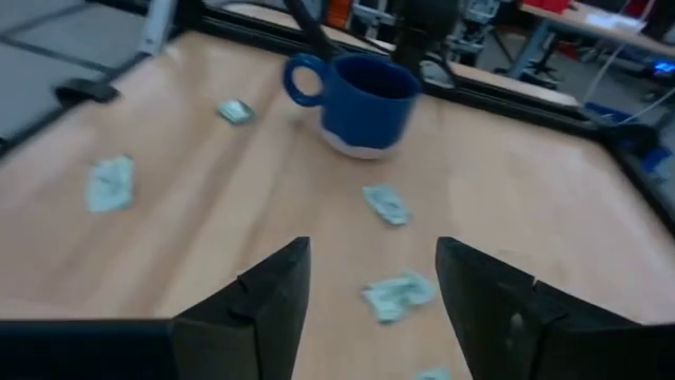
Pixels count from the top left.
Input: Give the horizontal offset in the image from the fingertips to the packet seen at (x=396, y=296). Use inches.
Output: right by 1.4 in
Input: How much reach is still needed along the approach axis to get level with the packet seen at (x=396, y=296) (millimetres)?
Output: ~133 mm
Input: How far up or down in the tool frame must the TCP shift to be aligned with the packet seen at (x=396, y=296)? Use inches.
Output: down by 4.7 in
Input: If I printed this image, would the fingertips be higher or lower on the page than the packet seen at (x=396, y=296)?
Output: higher
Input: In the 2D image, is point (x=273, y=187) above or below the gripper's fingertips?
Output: above
